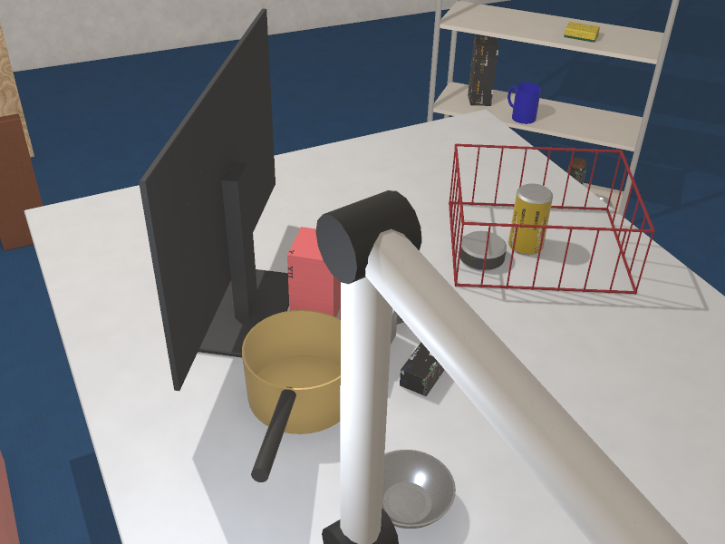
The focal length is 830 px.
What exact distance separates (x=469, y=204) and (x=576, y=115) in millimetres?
1299

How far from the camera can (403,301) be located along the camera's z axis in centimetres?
60.9

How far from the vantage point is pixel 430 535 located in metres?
1.08

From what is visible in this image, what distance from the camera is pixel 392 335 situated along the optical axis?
53.55 inches

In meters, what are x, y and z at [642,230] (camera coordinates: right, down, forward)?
(0.471, -0.069, 1.394)

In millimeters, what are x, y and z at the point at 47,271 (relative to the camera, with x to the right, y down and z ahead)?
(-568, -1, 1496)

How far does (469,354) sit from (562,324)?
2.900 ft

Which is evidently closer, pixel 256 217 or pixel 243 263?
pixel 243 263

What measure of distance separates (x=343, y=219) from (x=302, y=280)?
628 mm

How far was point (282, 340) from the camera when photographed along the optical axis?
4.283 feet

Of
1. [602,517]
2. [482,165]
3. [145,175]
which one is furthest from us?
[482,165]

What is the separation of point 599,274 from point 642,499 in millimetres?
1059

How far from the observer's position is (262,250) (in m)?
1.56

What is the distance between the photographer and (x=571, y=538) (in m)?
1.08

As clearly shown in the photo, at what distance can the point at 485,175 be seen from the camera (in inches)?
70.44

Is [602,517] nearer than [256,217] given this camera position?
Yes

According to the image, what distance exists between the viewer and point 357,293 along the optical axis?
26.47 inches
